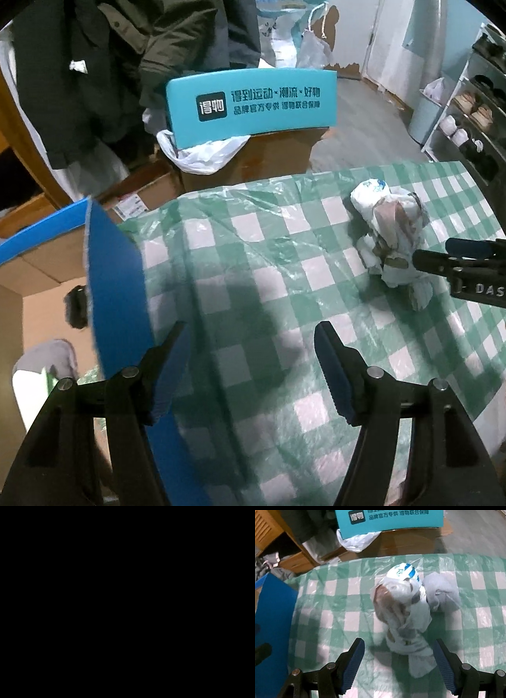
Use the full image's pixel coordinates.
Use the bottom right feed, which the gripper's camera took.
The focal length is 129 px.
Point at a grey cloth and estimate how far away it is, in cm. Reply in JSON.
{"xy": [442, 591], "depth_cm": 16.5}
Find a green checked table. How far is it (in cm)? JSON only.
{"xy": [497, 620], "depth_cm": 18.0}
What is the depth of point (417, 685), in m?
0.172
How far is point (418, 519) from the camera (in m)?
0.327
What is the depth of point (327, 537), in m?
0.595
